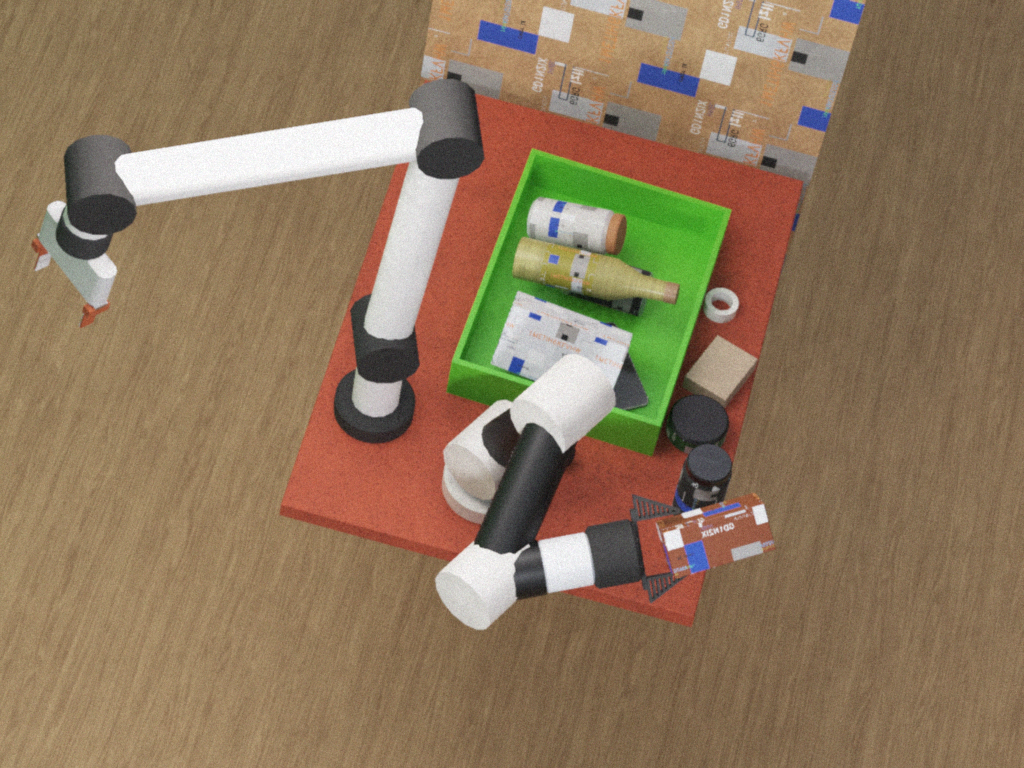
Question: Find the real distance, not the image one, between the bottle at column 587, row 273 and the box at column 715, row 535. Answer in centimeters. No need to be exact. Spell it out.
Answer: Fifty-five centimetres

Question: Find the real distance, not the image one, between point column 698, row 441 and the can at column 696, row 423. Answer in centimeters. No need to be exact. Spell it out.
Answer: Three centimetres

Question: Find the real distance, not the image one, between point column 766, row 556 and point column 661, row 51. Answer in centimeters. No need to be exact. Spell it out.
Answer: One hundred fourteen centimetres

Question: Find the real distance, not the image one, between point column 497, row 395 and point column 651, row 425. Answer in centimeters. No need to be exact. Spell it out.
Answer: Twenty-two centimetres

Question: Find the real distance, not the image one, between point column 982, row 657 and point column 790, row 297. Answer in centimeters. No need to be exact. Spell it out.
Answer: Seventy-seven centimetres

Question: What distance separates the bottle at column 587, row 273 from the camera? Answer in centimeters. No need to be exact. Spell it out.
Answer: Four hundred ninety-three centimetres

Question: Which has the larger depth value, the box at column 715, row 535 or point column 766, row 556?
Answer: Point column 766, row 556

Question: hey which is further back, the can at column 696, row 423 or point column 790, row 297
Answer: Point column 790, row 297

